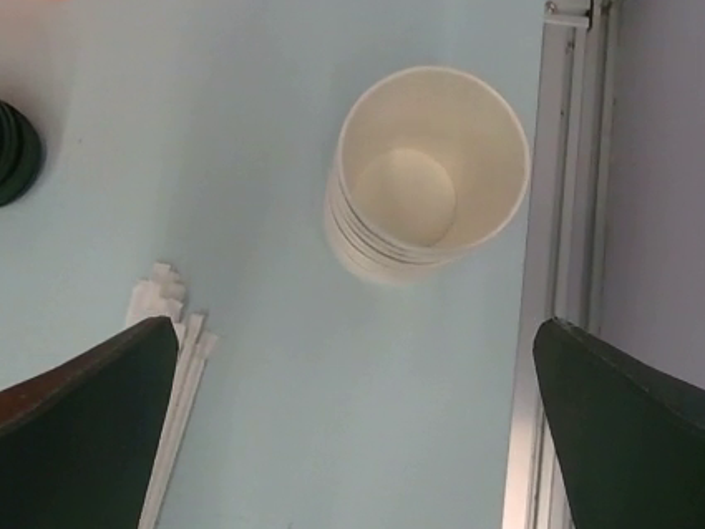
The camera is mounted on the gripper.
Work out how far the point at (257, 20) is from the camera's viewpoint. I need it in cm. 56.4 cm
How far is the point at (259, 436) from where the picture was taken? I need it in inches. 20.4 in
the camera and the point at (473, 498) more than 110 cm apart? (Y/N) N
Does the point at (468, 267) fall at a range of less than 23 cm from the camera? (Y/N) N
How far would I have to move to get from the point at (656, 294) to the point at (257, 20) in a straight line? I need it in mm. 396 mm
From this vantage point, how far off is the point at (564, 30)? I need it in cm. 58.5 cm
